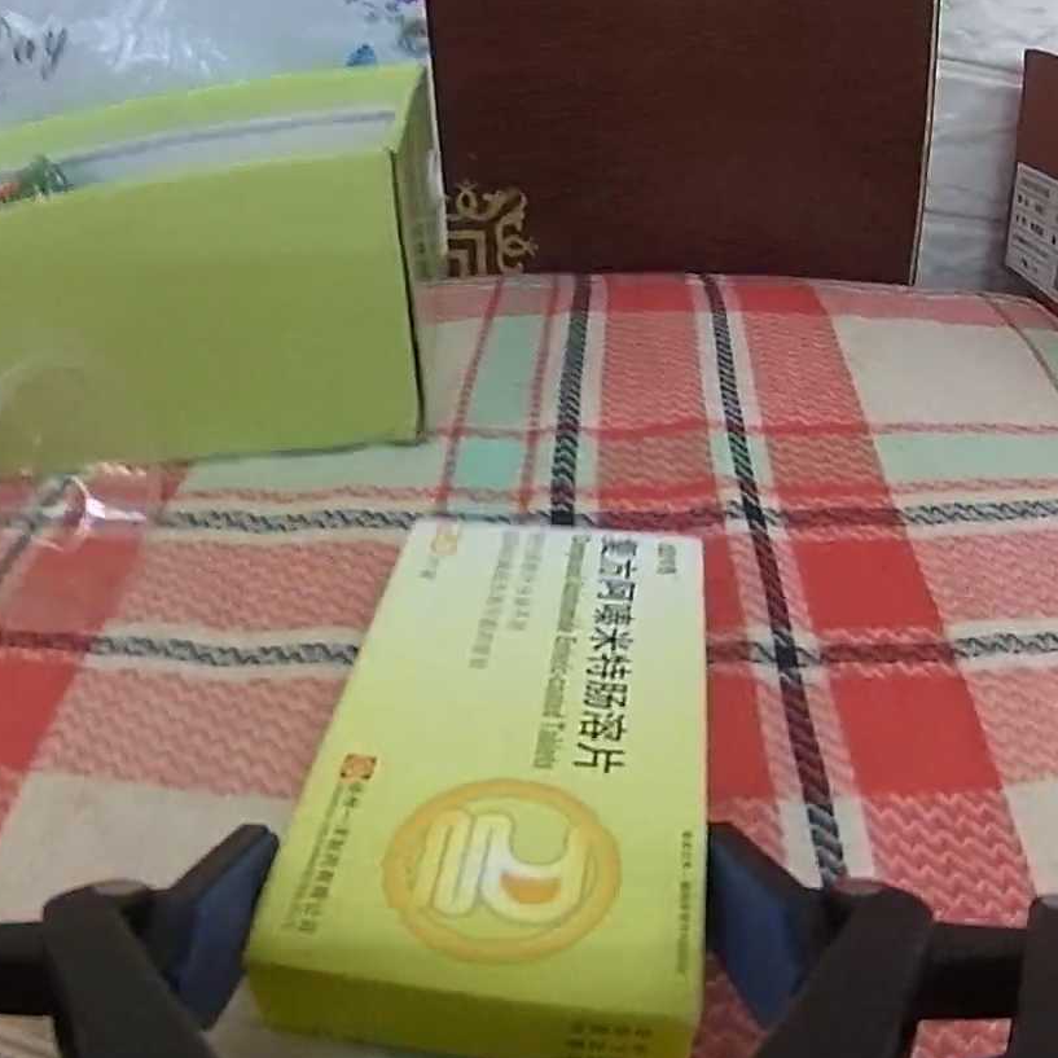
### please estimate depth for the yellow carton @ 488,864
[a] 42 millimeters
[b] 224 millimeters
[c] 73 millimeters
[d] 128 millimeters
[d]

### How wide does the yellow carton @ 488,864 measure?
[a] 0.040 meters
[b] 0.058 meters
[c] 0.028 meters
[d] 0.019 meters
[b]

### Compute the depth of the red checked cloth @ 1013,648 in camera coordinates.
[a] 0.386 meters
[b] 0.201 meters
[b]

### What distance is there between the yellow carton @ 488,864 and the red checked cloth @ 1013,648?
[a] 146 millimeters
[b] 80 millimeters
[a]

